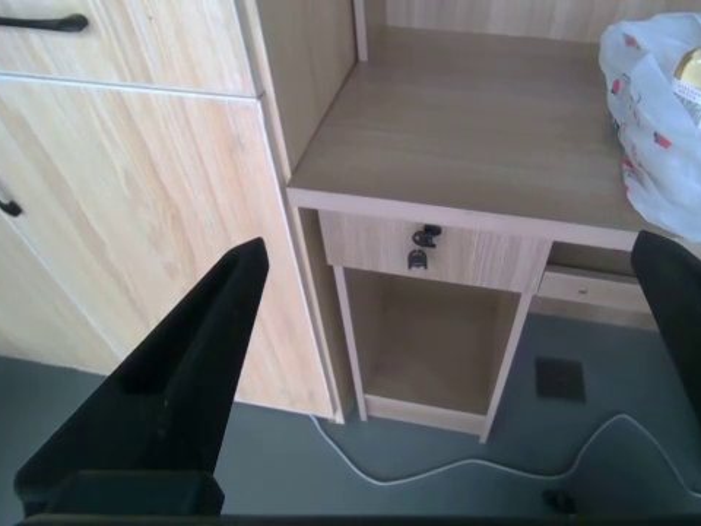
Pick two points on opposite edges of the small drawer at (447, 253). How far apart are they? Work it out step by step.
Physical size ≈ 28.6 cm
Edges: (323, 237), (544, 267)
Apparent size = √((544 - 323)² + (267 - 237)²) = 223 px
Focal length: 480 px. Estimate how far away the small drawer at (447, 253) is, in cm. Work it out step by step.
Depth = focal length × physical size / apparent size = 480 × 28.6 / 223 = 61.6 cm
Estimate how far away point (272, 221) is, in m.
0.601
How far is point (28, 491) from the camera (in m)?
0.068
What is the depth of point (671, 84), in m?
0.497
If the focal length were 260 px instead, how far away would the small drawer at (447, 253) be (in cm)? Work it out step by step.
Depth = focal length × physical size / apparent size = 260 × 28.6 / 223 = 33.3 cm
